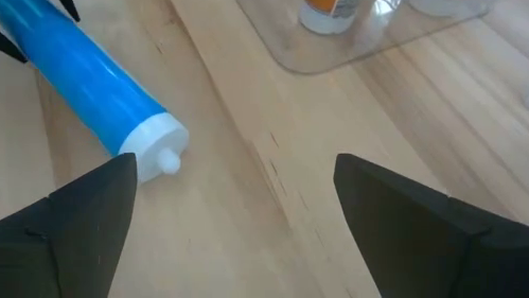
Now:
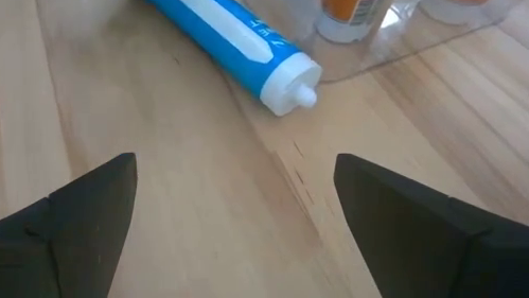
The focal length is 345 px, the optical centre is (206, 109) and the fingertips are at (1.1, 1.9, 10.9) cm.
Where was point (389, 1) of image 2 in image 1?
out of view
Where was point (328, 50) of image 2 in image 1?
[311, 41]
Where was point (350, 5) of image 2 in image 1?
out of view
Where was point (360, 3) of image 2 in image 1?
out of view
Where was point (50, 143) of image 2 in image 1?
[32, 133]
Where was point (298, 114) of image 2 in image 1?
[277, 105]
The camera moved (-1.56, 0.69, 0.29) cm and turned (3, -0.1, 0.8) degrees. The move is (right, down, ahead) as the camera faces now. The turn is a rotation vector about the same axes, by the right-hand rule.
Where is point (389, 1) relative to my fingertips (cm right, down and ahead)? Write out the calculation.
Match in image 1: out of view, so can't triangulate
Depth ≈ 21.6 cm
Right of the camera = (x - centre x) × depth / focal length = (389 - 206) × 21.6 / 345 = 11.5 cm
Down from the camera = (y - centre y) × depth / focal length = (1 - 109) × 21.6 / 345 = -6.8 cm
From the fingertips = (right, down, depth) - fingertips = (11.5, -6.8, 21.6) - (1.1, 1.9, 10.9) = (10.4, -8.7, 10.7) cm
Is that point where the fingertips would close? no
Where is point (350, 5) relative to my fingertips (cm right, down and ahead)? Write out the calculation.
Match in image 1: out of view, so can't triangulate
Depth ≈ 21.9 cm
Right of the camera = (x - centre x) × depth / focal length = (350 - 206) × 21.9 / 345 = 9.1 cm
Down from the camera = (y - centre y) × depth / focal length = (5 - 109) × 21.9 / 345 = -6.6 cm
From the fingertips = (right, down, depth) - fingertips = (9.1, -6.6, 21.9) - (1.1, 1.9, 10.9) = (8.0, -8.5, 11.0) cm
Is that point where the fingertips would close? no
